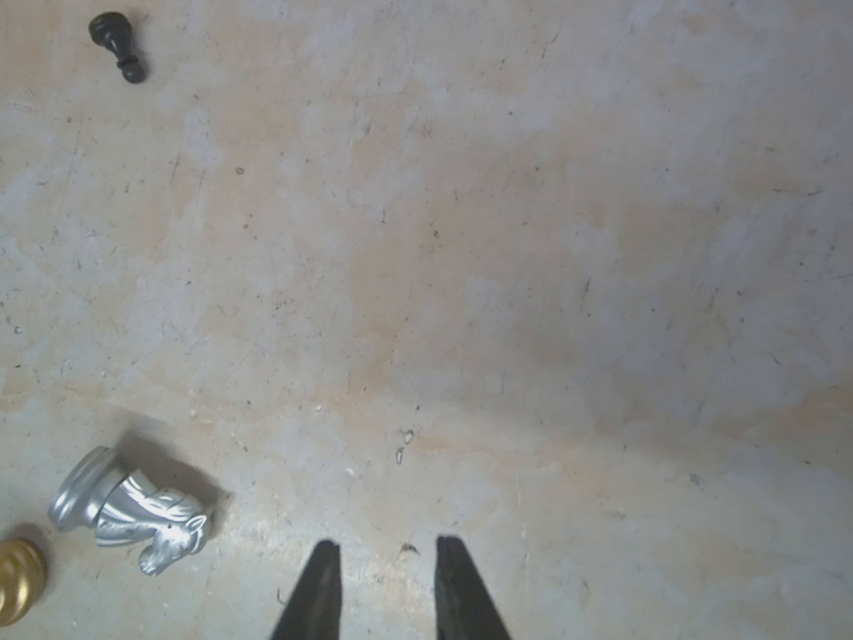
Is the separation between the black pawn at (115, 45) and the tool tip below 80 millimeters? No.
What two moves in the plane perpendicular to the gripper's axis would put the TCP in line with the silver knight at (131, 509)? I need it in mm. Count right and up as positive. -92, -62
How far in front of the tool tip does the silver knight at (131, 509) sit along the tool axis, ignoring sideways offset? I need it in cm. 5
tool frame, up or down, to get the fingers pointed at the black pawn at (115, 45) up
